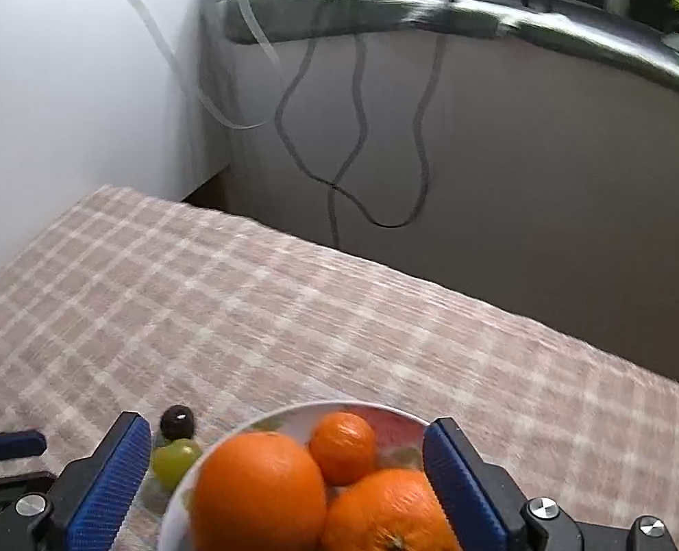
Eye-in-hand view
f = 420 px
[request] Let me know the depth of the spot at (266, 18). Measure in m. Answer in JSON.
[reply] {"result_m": 0.54}
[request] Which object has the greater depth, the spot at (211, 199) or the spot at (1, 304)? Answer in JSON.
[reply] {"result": "spot at (211, 199)"}
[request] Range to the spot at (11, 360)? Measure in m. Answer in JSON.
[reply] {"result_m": 0.29}
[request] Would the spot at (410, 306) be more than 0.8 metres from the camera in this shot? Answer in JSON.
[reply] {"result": false}
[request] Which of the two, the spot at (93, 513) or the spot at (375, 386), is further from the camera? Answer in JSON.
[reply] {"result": "spot at (375, 386)"}
